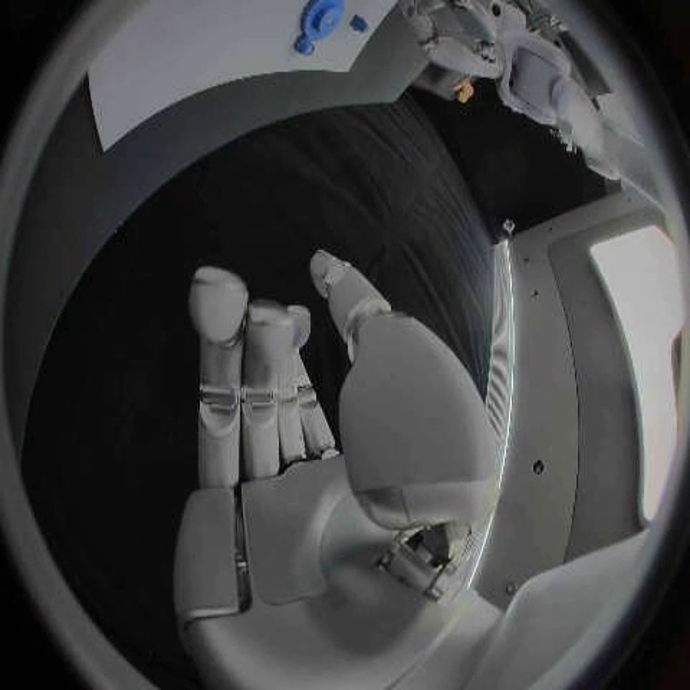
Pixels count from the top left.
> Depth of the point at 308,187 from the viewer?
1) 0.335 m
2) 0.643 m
2
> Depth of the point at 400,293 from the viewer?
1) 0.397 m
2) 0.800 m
2
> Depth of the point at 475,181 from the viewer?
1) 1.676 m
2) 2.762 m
1
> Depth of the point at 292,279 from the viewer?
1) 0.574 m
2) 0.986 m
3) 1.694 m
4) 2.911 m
1
